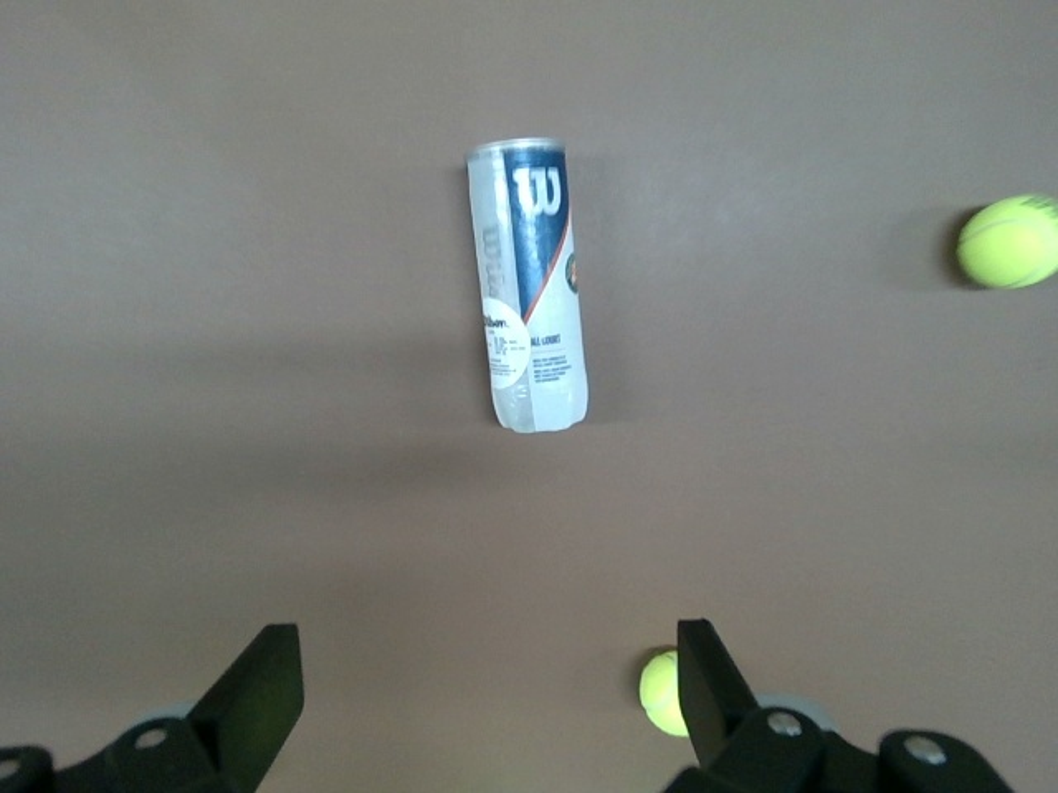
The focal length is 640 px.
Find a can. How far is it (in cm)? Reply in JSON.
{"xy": [519, 189], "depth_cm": 43.7}
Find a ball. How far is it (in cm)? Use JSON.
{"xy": [1009, 243], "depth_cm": 46.1}
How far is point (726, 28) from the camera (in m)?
0.479
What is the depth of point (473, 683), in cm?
60.9
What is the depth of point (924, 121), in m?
0.488
